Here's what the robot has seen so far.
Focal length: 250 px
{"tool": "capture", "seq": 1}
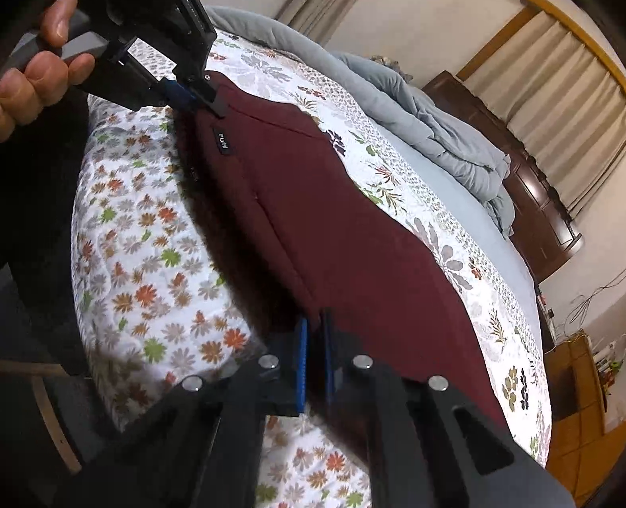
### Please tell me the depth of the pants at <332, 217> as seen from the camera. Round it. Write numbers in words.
twenty-three centimetres

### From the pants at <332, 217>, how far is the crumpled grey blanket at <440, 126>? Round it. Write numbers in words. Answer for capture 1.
one hundred eleven centimetres

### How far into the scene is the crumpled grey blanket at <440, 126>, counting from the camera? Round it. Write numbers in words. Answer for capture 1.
ninety-six centimetres

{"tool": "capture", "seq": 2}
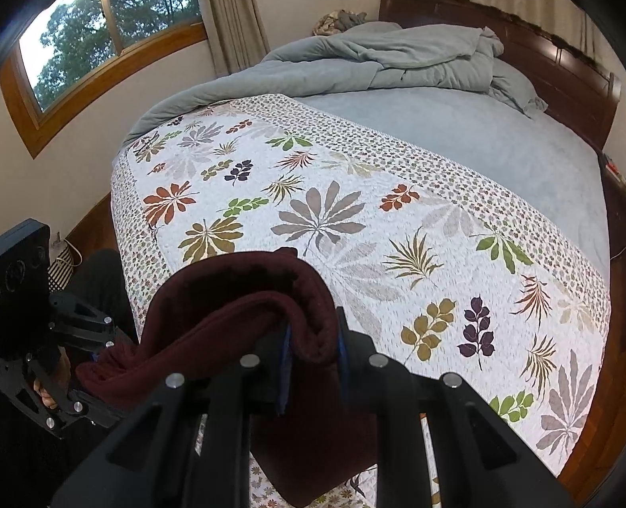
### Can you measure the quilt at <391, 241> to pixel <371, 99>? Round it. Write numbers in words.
sixty-nine centimetres

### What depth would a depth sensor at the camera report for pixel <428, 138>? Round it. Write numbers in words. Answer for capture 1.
ninety-one centimetres

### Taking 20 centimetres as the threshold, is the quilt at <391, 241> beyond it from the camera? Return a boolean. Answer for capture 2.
true

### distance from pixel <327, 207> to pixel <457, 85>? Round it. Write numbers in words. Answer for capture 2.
ninety-seven centimetres

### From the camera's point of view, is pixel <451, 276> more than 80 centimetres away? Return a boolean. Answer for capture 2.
false

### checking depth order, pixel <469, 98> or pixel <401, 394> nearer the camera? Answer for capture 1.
pixel <401, 394>

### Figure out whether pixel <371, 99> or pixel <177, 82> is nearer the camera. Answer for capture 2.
pixel <371, 99>

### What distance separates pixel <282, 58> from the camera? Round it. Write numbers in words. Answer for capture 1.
fifty-nine centimetres

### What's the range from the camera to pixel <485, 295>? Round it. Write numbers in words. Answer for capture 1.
forty centimetres

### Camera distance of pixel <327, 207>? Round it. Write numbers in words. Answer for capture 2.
forty-eight centimetres

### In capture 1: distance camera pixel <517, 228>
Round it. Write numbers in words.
one hundred thirty-nine centimetres

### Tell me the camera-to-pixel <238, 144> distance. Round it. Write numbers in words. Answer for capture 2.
sixty-seven centimetres

